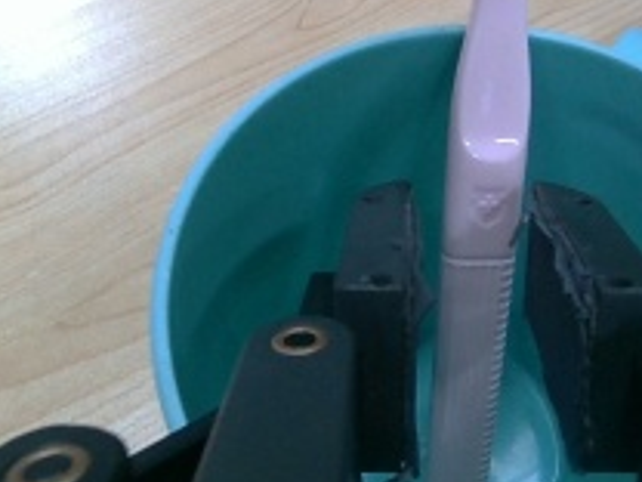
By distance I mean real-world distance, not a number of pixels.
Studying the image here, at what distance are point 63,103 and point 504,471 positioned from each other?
17.3cm

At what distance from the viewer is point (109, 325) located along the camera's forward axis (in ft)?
0.610

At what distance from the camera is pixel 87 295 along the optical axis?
191 mm

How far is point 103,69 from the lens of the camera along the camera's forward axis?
0.764ft

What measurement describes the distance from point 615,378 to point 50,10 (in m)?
0.234

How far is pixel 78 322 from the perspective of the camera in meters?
0.187

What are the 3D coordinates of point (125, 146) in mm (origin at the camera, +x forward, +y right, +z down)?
(217, -58, -29)

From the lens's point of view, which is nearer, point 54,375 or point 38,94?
point 54,375

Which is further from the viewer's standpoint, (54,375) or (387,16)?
(387,16)

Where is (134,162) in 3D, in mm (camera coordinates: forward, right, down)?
(213, -55, -24)

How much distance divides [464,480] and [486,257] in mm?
39

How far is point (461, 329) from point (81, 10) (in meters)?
0.201

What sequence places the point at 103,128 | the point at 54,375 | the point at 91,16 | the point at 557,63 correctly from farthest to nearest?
the point at 91,16, the point at 103,128, the point at 54,375, the point at 557,63

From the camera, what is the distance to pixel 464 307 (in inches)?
3.86

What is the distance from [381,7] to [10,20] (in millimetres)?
126

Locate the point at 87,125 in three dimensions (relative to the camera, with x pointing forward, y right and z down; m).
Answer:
(0.221, -0.070, -0.036)

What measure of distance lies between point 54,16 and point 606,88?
208 mm

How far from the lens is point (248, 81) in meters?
0.230

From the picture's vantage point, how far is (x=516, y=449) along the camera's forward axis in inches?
6.19

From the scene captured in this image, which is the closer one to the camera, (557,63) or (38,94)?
(557,63)

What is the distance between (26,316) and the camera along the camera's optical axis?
0.188 m

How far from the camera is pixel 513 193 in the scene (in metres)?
0.089

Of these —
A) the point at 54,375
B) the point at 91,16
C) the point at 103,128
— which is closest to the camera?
the point at 54,375
